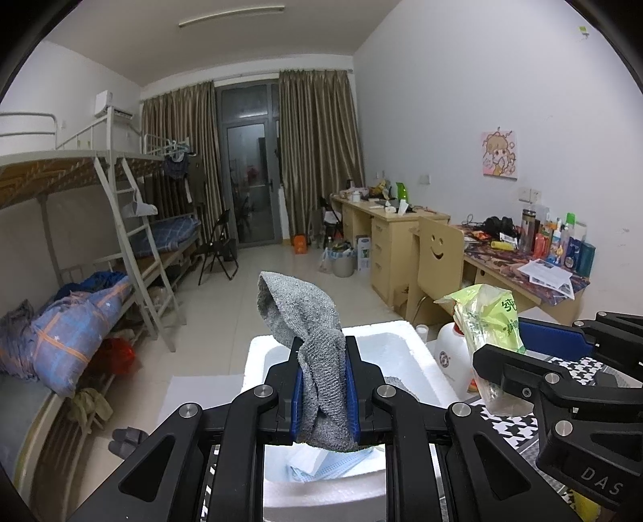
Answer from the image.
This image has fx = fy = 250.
**Question:** I want to know how far the surface at (491, 242) is from the camera. (Unit: metres) Reply in plain English.
**Answer:** Depth: 1.06 meters.

**Question:** How far is the surface at (358, 364) from where the picture was taken? (Unit: metres) Reply in plain English.
**Answer:** Close to 0.10 meters.

**Question:** Could you check if the surface at (240, 298) is closer to the camera than 5 meters? Return a boolean.
**Answer:** true

**Question:** Given the surface at (428, 190) and the surface at (336, 436), return the one closer to the camera. Reply in plain English.
**Answer:** It's the surface at (336, 436).

